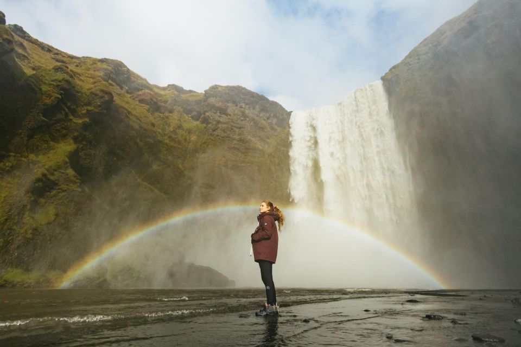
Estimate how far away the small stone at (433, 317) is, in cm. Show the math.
Endpoints: (424, 317), (443, 317)
Physical span ≈ 39.7 cm
Span in the image = 443 − 424 = 19 px
Focal length ≈ 310 px
Depth = focal length × physical span ÷ span in the image = 310 × 39.7 ÷ 19 = 647.7 cm
